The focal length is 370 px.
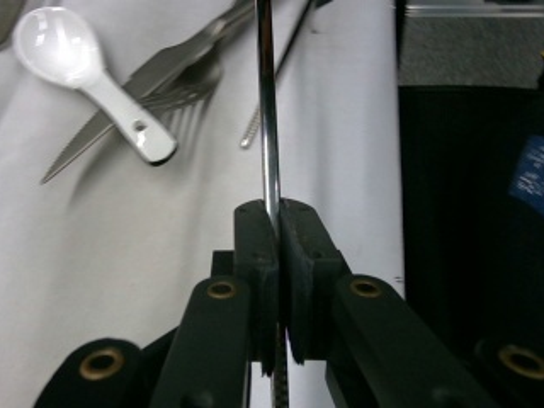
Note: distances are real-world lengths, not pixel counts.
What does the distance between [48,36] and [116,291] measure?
15.5 centimetres

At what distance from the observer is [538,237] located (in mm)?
201

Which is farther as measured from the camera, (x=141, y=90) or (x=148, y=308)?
(x=141, y=90)

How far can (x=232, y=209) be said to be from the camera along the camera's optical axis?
0.176 metres

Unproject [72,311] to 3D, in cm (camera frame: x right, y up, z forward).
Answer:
(-9.0, -4.8, 15.8)

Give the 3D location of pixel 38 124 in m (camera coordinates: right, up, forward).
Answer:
(-0.132, 0.045, 0.197)

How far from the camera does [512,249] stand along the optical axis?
200 millimetres

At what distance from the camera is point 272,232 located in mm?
94

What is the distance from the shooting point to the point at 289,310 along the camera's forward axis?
0.089m

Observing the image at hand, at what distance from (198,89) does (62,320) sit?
133 mm

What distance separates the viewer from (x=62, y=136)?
0.194 meters

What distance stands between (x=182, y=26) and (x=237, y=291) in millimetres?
203

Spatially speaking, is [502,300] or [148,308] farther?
[502,300]

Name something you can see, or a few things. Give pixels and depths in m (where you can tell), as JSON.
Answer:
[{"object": "fork", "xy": [187, 94], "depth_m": 0.196}, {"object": "thin steel rod", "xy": [267, 111]}, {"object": "knife", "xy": [136, 94], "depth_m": 0.184}, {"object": "white spoon", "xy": [85, 72], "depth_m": 0.194}]

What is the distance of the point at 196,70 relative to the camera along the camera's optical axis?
201 millimetres

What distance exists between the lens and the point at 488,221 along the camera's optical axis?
211 mm

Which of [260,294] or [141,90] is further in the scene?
[141,90]

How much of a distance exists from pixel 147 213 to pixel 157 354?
122 mm
